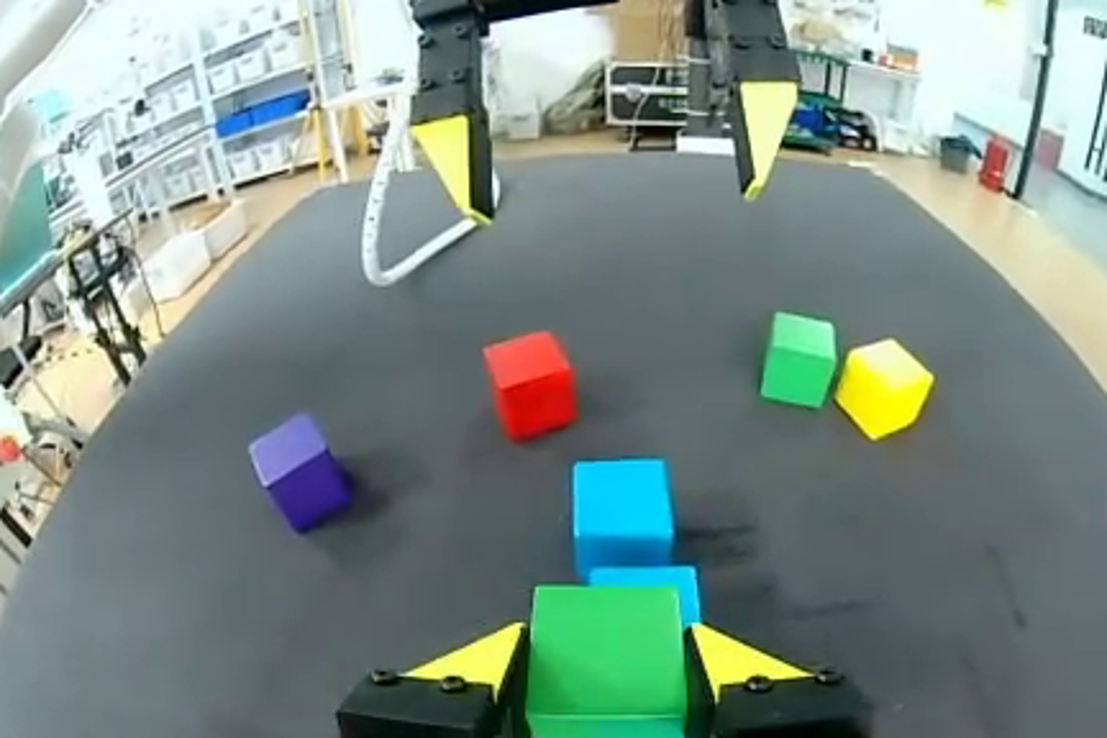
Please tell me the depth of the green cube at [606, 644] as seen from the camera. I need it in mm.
99 mm
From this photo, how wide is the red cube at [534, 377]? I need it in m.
0.032 m
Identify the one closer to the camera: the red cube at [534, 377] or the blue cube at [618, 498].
the blue cube
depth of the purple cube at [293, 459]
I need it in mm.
177 mm
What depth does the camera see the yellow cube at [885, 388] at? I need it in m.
0.214 m
